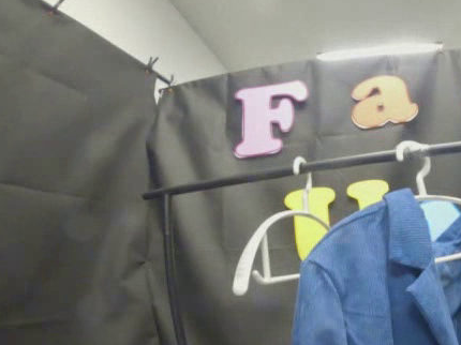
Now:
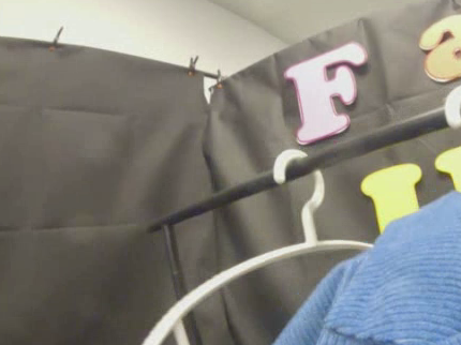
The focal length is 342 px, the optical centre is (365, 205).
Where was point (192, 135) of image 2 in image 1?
[139, 129]
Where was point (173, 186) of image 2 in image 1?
[116, 171]
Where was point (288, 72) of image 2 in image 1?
[239, 93]
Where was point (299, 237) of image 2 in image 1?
[226, 233]
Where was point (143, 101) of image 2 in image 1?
[108, 87]
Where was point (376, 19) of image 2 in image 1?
[322, 65]
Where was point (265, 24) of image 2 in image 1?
[213, 43]
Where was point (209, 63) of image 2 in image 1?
[165, 67]
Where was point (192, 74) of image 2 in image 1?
[148, 73]
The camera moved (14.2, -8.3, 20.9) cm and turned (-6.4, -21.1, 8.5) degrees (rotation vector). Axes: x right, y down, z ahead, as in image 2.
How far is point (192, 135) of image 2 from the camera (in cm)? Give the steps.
Same point in image 1: (139, 129)
Lens distortion: too large to triangulate
Depth by eye: about 108.0 cm
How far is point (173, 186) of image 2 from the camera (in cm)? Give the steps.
Same point in image 1: (116, 171)
Lens distortion: too large to triangulate
Depth by eye: about 94.8 cm
